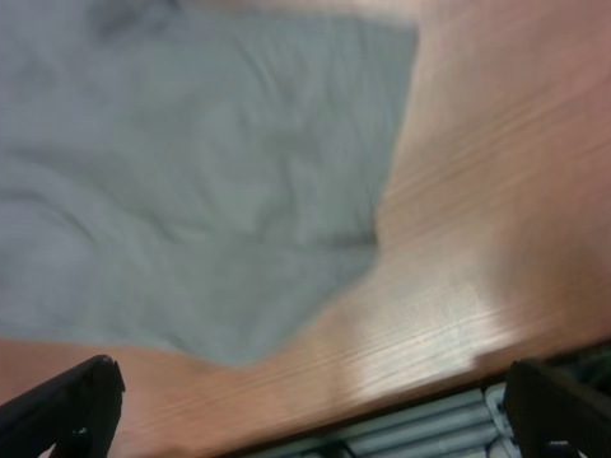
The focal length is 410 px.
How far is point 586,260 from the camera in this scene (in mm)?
319

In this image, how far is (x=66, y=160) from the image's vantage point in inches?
14.80

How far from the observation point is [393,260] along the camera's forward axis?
0.346 meters

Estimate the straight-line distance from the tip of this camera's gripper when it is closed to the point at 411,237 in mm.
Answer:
260

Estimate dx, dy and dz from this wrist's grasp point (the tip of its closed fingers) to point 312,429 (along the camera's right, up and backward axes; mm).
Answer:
(5, -158, -301)

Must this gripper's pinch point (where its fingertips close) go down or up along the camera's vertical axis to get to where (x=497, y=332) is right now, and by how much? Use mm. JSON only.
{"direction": "down", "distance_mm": 53}

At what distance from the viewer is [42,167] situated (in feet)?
1.253

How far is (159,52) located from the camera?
34.0 cm

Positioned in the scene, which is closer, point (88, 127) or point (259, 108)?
point (259, 108)

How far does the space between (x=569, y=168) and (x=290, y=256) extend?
23.0 centimetres

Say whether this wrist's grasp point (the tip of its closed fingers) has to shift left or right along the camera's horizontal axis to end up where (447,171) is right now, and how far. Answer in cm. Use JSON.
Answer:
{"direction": "right", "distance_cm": 11.0}

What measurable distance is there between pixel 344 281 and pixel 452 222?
0.336 ft

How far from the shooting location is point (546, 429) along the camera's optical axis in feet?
0.261

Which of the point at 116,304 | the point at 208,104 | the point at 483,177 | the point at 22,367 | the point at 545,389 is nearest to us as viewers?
the point at 545,389

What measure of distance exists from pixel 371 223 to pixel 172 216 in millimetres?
175

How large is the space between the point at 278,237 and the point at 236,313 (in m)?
0.085

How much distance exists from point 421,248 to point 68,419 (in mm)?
299

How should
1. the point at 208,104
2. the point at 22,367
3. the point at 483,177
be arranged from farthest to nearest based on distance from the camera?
the point at 22,367 → the point at 208,104 → the point at 483,177

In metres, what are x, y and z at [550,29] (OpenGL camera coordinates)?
(0.175, 0.142, -0.288)

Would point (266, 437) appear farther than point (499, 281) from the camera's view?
Yes

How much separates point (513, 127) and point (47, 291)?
448 mm

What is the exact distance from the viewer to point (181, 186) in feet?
1.190

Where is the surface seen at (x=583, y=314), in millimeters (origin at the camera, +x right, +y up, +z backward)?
(226, -70, -329)

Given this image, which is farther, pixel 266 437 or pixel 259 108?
pixel 266 437

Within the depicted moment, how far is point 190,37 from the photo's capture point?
0.333 m

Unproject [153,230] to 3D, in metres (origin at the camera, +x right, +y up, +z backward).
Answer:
(-0.138, -0.002, -0.377)

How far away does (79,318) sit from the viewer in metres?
0.412
